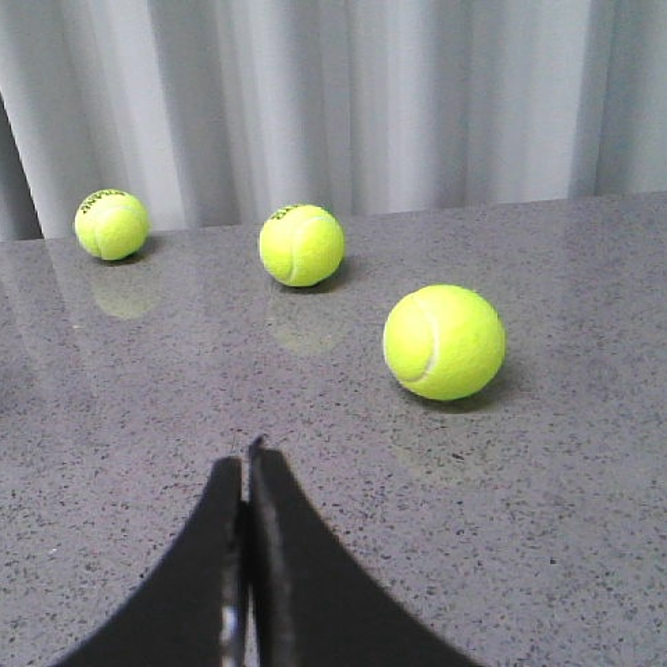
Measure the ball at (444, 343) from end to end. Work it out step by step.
Actual size ~ 6.5 cm
Edges: (384, 343), (505, 343)
Size in pixels = 505 - 384 = 121 px
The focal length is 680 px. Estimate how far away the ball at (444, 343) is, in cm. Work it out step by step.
Distance = focal length * actual size / size in pixels = 680 * 6.5 / 121 = 36.5 cm
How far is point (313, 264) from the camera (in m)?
0.519
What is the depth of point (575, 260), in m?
0.527
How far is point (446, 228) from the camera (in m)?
0.613
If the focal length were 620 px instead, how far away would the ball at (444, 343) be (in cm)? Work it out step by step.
Distance = focal length * actual size / size in pixels = 620 * 6.5 / 121 = 33.3 cm
